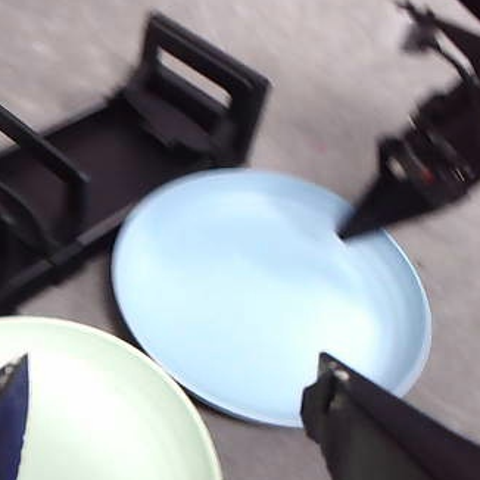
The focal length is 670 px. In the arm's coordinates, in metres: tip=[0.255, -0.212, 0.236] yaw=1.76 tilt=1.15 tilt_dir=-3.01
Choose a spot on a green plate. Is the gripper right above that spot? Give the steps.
Green plate: at (90, 479)
Spot straight below the gripper: below the picture
Gap right in the picture ≈ -0.018 m
Gap up in the picture ≈ 0.085 m
Picture right, in the arm's axes = (cos(yaw), sin(yaw)) = (cos(1.76), sin(1.76)) = (-0.188, 0.982)
Picture up, in the arm's axes = (-sin(yaw), cos(yaw)) = (-0.982, -0.188)
Move = gap right · picture right + gap up · picture up = -0.018 · (-0.188, 0.982) + 0.085 · (-0.982, -0.188) = (-0.080, -0.034) m
Goal = tip + move = (0.255, -0.212) + (-0.080, -0.034) = (0.175, -0.246) m
Length of the move = √((-0.080)² + (-0.034)²) = 0.087 m
Lined up (within 0.02 m)? 0.087 ≥ 0.02, so no
